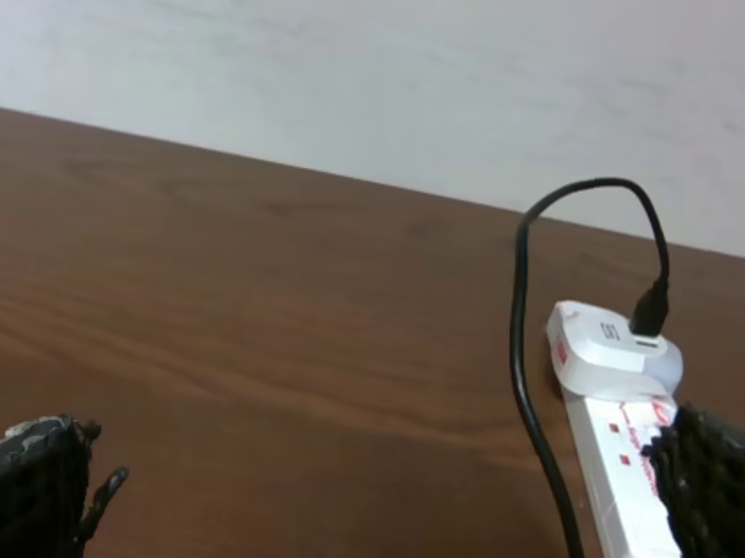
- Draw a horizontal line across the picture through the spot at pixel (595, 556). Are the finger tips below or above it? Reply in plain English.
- In the picture, the finger tips are above the spot at pixel (595, 556).
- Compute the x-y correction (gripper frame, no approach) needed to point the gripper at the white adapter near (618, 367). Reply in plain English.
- The in-plane displacement from the gripper axis to the white adapter near (618, 367) amounts to 0.145 metres to the right and 0.122 metres down.
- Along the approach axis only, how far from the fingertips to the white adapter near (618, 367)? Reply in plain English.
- The remaining forward travel before the fingers are even with the white adapter near (618, 367) is 0.201 metres.
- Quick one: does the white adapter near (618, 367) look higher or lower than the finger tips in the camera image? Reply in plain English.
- In the camera image, the white adapter near (618, 367) appears higher than the finger tips.
